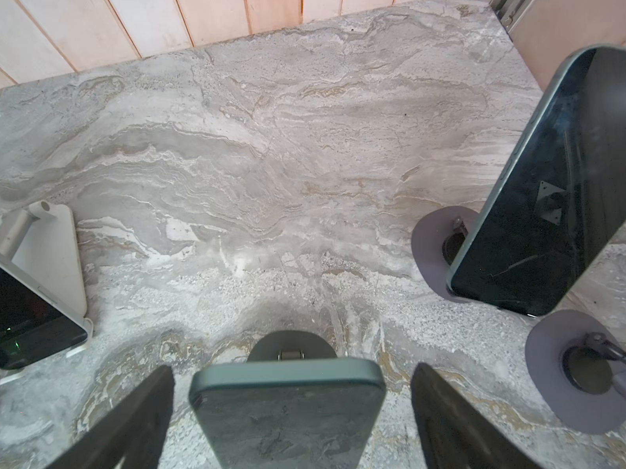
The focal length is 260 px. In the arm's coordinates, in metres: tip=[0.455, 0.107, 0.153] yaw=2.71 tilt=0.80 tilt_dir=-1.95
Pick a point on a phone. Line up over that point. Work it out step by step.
Phone: at (282, 414)
Where the gripper would land: (288, 378)
Error right in the image ≈ -0.002 m
Error up in the image ≈ -0.012 m
Image right, in the arm's axes = (cos(yaw), sin(yaw)) = (cos(2.71), sin(2.71)) = (-0.908, 0.418)
Image up, in the arm's axes = (-sin(yaw), cos(yaw)) = (-0.418, -0.908)
Move = error right * image right + error up * image up = -0.002 * (-0.908, 0.418) + (-0.012) * (-0.418, -0.908) = (0.007, 0.010) m
New position = tip + move = (0.455, 0.107) + (0.007, 0.010) = (0.462, 0.117) m
Length of the move = sqrt(0.007^2 + 0.010^2) = 0.012 m
Already lined up (within 0.02 m)? 0.012 < 0.02, so yes
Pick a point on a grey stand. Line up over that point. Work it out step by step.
Grey stand: at (442, 228)
Where the gripper would land: (288, 378)
Error right in the image ≈ 0.141 m
Error up in the image ≈ 0.098 m
Image right, in the arm's axes = (cos(yaw), sin(yaw)) = (cos(2.71), sin(2.71)) = (-0.908, 0.418)
Image up, in the arm's axes = (-sin(yaw), cos(yaw)) = (-0.418, -0.908)
Move = error right * image right + error up * image up = 0.141 * (-0.908, 0.418) + 0.098 * (-0.418, -0.908) = (-0.169, -0.030) m
New position = tip + move = (0.455, 0.107) + (-0.169, -0.030) = (0.286, 0.077) m
Length of the move = sqrt((-0.169)^2 + (-0.030)^2) = 0.172 m
Already lined up (within 0.02 m)? 0.172 >= 0.02, so no
